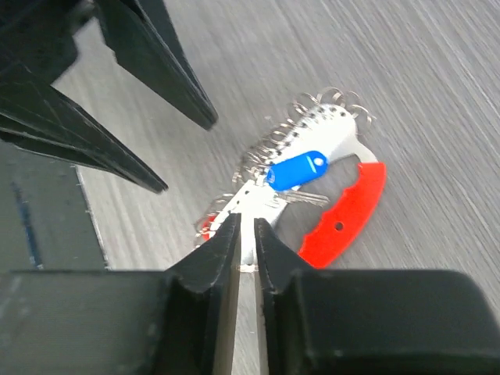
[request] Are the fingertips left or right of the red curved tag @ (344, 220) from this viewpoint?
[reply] left
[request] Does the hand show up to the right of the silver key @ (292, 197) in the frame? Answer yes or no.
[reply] No.
